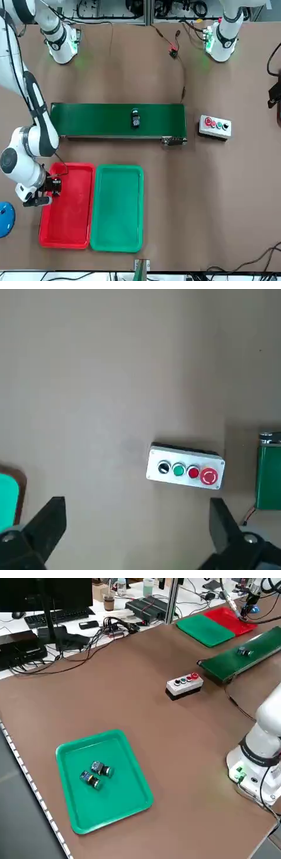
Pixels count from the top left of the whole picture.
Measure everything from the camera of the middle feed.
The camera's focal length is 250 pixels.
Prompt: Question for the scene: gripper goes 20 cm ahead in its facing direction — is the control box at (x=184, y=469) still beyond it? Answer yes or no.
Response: yes

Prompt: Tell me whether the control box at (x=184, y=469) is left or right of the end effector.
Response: right

